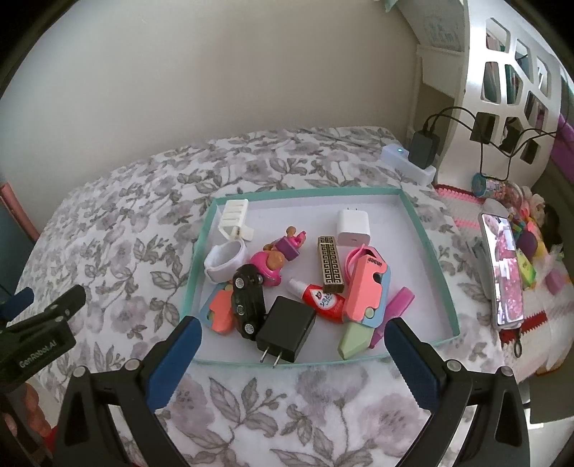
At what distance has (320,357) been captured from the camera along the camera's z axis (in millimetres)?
205

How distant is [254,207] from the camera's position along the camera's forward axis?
33.3 centimetres

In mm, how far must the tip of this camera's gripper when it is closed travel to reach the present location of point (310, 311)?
78

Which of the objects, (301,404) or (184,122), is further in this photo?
(184,122)

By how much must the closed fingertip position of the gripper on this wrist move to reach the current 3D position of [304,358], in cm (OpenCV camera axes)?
(1.3, 7.0, 7.6)

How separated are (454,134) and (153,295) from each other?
1.841 feet

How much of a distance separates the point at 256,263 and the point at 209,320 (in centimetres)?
8.0

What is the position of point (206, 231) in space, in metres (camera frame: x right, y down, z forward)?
(-0.118, -0.030, 0.292)

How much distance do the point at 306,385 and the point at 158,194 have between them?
1.489ft

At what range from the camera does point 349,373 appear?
192 millimetres

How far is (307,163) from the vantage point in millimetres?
401

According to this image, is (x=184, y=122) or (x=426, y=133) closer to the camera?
(x=426, y=133)

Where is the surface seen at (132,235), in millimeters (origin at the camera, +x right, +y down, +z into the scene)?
(-301, -34, 341)

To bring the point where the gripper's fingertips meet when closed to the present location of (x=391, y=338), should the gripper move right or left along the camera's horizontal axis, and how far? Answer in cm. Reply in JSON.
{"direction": "right", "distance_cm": 4.8}

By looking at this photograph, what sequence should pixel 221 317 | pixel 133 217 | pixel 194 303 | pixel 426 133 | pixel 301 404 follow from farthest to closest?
pixel 133 217 → pixel 426 133 → pixel 194 303 → pixel 221 317 → pixel 301 404

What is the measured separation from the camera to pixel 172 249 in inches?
12.18

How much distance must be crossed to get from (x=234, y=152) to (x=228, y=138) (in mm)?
102

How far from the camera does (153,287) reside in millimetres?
271

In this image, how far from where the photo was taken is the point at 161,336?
227 millimetres

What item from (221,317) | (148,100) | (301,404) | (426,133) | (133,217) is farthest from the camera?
(148,100)

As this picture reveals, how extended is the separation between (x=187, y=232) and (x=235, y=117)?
399 millimetres

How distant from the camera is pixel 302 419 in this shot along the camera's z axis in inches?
6.61

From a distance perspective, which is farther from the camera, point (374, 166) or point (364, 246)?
point (374, 166)

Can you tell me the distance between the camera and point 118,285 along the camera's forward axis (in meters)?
0.276

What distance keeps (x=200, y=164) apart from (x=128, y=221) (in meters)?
0.210

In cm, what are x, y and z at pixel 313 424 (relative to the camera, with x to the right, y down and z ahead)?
(2.2, 16.3, 16.4)

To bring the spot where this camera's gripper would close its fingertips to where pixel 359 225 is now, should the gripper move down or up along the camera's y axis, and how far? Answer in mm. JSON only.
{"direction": "up", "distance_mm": 72}
